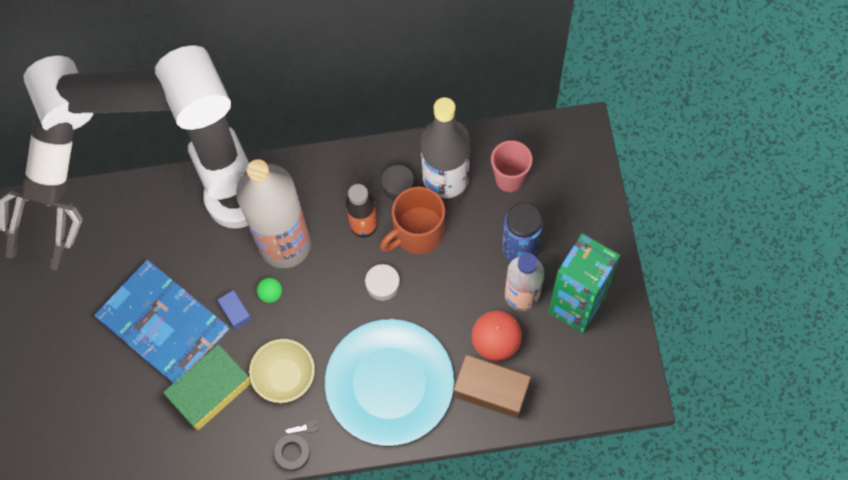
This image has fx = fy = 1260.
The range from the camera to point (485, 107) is 9.2 feet.
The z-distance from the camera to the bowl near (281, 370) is 6.7 feet.
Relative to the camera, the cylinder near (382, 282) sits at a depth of 6.8 feet.
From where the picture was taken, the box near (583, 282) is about 6.1 feet away.
